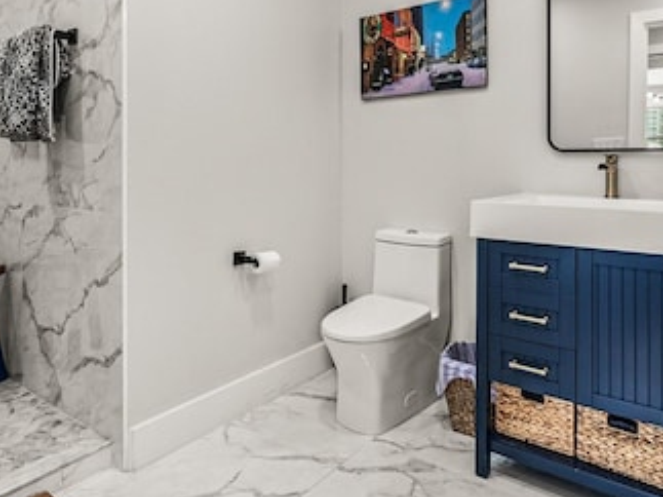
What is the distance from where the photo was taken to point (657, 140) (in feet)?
6.23

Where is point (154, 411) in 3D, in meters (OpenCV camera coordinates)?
(-0.64, 0.57, 2.22)

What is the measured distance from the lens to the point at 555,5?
2055mm

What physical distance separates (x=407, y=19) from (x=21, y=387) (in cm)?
242

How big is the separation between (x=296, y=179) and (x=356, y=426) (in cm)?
113

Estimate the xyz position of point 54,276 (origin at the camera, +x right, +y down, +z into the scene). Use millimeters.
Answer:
(-1122, 85, 2405)

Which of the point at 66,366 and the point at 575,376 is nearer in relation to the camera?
the point at 575,376

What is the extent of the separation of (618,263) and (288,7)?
6.04 ft

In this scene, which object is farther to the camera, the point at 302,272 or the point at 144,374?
the point at 302,272

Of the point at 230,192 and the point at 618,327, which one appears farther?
the point at 230,192

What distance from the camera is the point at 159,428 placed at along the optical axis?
2222 millimetres

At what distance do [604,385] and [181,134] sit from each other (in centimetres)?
172

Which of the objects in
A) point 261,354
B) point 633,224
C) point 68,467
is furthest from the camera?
point 261,354

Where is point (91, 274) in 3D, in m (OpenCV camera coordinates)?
(-0.89, 0.07, 2.18)

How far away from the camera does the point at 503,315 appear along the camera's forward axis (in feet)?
6.18

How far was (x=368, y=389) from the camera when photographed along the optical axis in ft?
7.50

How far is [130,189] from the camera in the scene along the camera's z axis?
2.01 metres

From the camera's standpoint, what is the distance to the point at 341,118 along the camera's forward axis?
2.88 m

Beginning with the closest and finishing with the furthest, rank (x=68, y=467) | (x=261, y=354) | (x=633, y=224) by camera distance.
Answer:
(x=633, y=224)
(x=68, y=467)
(x=261, y=354)

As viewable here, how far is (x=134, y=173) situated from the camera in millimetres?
2008

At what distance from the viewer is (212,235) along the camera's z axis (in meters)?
2.33

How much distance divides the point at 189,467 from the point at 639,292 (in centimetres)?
165

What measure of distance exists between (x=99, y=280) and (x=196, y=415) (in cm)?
66
